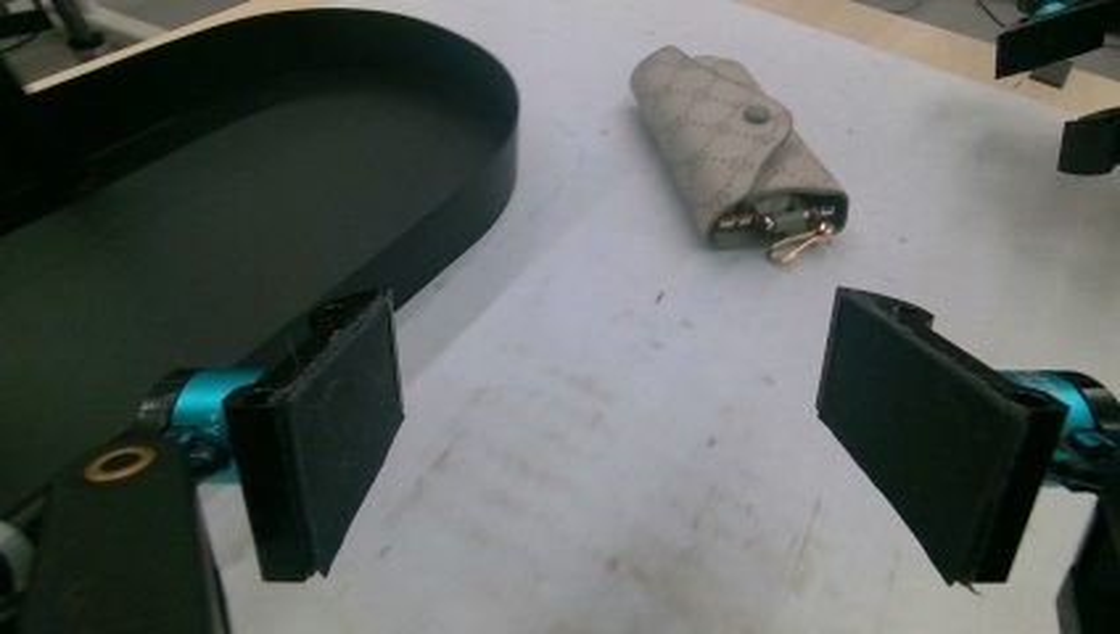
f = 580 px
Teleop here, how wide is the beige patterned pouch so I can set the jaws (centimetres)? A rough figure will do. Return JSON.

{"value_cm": 5}

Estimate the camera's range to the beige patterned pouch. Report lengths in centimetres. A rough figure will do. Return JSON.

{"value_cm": 21}

